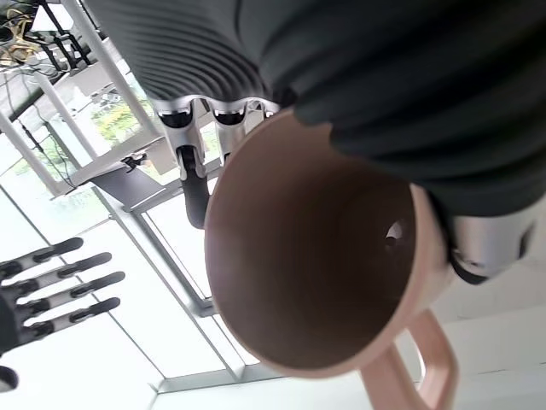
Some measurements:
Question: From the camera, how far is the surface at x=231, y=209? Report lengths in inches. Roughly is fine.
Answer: approximately 5 in

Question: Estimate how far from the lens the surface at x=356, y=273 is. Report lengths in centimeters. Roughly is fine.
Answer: approximately 15 cm

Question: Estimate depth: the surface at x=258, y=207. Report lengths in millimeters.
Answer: approximately 125 mm

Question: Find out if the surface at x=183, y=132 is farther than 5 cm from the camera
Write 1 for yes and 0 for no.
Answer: 1

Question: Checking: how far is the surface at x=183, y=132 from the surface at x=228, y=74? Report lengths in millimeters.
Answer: approximately 59 mm

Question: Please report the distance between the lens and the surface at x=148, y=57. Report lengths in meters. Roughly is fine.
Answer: approximately 0.08 m

